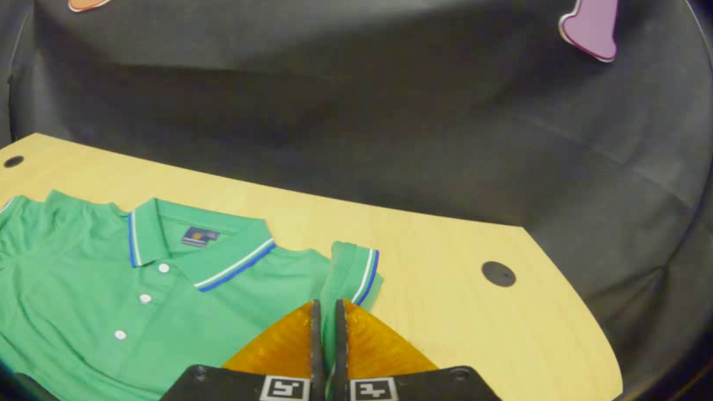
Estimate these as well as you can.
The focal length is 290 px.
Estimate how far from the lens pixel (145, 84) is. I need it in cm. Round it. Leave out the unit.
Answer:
35
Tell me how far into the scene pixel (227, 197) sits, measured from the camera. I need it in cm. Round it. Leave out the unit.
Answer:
37
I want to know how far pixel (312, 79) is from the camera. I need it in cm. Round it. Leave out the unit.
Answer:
35
